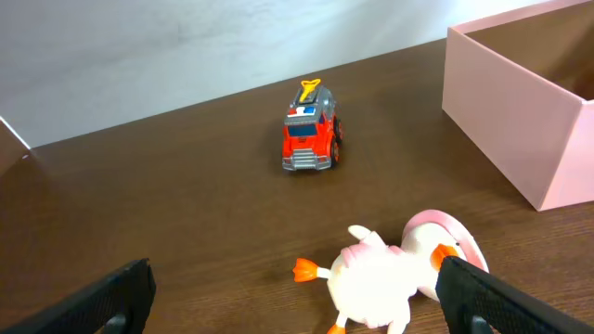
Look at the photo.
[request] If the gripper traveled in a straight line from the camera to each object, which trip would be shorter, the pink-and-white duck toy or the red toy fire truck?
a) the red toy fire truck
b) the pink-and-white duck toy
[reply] b
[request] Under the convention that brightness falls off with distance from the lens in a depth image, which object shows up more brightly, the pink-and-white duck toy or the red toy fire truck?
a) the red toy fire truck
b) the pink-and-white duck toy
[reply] b
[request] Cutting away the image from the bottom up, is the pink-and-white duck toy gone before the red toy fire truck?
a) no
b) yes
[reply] b
